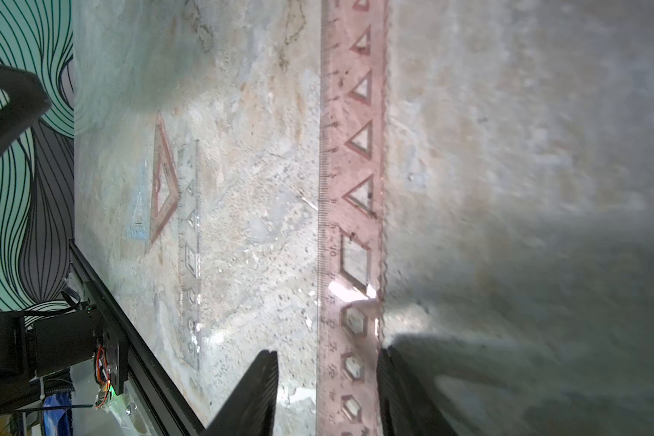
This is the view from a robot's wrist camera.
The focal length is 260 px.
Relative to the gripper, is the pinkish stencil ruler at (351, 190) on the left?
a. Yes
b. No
b
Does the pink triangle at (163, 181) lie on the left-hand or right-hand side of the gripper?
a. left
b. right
a
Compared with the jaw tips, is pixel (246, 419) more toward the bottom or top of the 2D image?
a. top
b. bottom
b
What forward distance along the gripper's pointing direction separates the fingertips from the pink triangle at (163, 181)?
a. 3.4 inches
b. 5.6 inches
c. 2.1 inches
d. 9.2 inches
b
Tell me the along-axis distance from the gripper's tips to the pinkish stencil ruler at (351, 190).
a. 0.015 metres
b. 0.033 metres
b
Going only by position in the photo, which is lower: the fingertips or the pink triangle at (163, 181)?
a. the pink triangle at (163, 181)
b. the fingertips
b
